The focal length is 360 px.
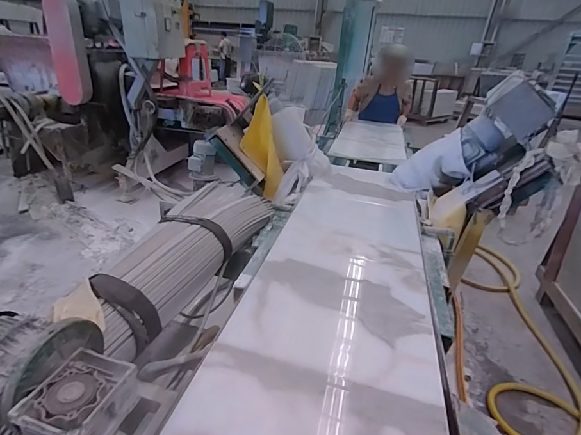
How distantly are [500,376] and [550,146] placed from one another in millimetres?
1066

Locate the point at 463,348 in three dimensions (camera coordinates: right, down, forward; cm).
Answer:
(85.0, 65.1, 181.6)

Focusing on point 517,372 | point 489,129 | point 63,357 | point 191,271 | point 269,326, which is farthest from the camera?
point 517,372

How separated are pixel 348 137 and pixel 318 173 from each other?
877mm

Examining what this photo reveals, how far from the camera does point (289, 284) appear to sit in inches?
37.15

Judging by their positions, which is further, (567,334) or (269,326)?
(567,334)

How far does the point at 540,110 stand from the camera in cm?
127.0

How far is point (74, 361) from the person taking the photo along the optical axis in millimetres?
602

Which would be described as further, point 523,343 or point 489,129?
point 523,343

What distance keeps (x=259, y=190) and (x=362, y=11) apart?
145.2cm

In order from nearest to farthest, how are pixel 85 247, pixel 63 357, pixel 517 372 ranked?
1. pixel 63 357
2. pixel 517 372
3. pixel 85 247

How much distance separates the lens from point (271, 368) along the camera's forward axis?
69.6 cm

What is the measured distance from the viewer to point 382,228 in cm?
129.3

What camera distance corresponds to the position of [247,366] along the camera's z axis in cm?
69.7

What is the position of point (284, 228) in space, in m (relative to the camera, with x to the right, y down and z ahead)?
(-0.024, 0.039, 1.227)

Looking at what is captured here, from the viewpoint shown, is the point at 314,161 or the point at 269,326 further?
the point at 314,161

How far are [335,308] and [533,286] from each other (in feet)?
6.45

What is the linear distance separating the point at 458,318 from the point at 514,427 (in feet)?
1.87

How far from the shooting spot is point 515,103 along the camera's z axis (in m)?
1.30

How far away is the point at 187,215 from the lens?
4.135 feet

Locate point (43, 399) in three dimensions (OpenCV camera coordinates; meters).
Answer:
(-0.380, 0.280, 0.526)

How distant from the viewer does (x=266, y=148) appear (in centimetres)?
161.3

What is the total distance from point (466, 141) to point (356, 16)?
133.9 cm
